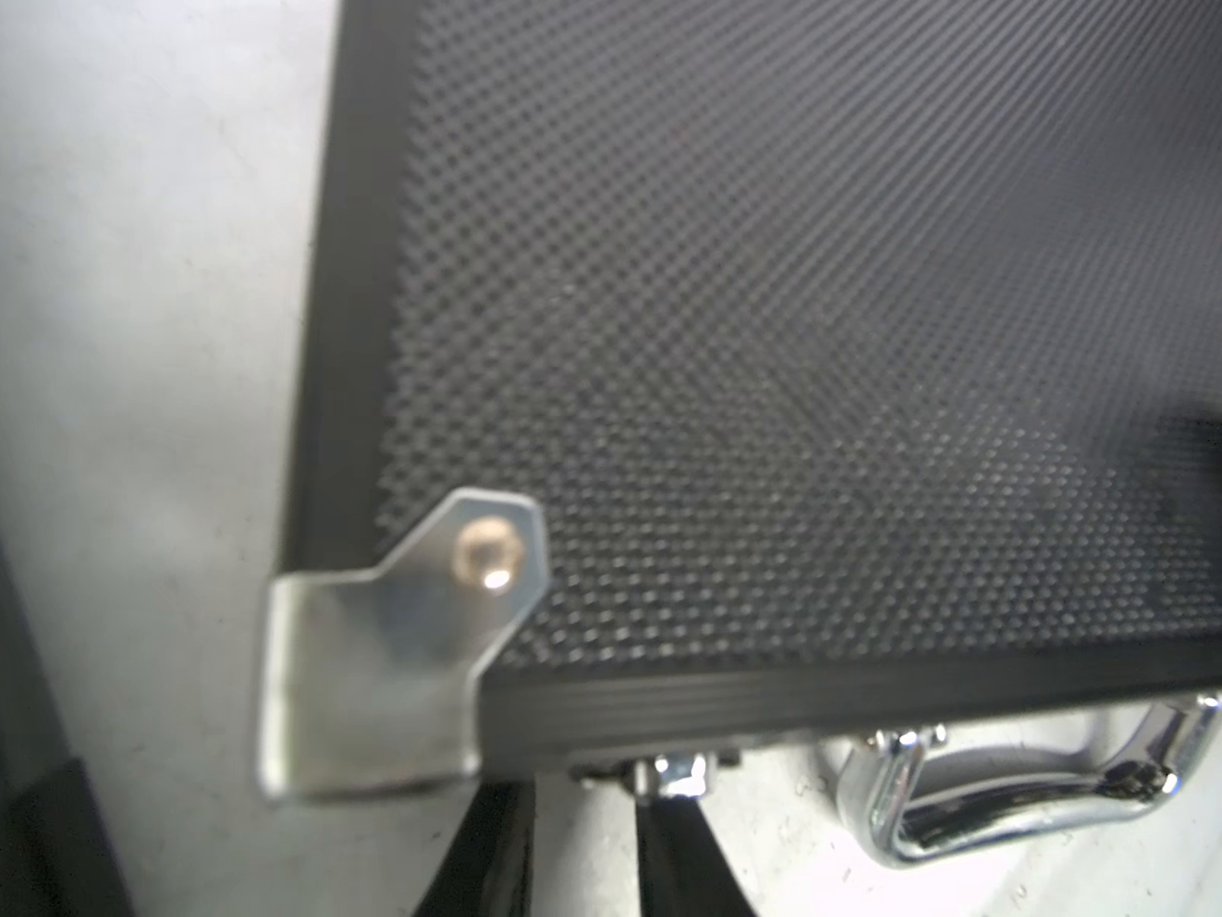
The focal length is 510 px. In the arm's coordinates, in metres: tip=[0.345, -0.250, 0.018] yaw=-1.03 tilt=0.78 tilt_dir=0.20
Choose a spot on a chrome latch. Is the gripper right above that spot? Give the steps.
Chrome latch: at (679, 773)
Where the gripper would land: (553, 747)
Offset right in the picture ≈ 0.010 m
Offset up in the picture ≈ 0.002 m
Picture right, in the arm's axes = (cos(yaw), sin(yaw)) = (cos(-1.03), sin(-1.03)) = (0.515, -0.857)
Picture up, in the arm's axes = (-sin(yaw), cos(yaw)) = (0.857, 0.515)
Move = offset right × picture right + offset up × picture up = 0.010 × (0.515, -0.857) + 0.002 × (0.857, 0.515) = (0.007, -0.008) m
Goal = tip + move = (0.345, -0.250) + (0.007, -0.008) = (0.352, -0.258) m
Distance to move = √(0.007² + (-0.008)²) = 0.011 m
Lined up (within 0.02 m)? 0.011 < 0.02, so yes
